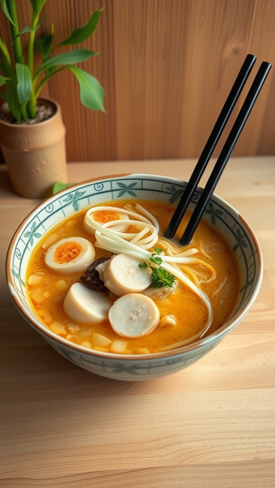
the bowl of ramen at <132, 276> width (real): 19.5 cm
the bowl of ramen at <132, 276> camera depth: 53.0 cm
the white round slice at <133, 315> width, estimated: 3.7 cm
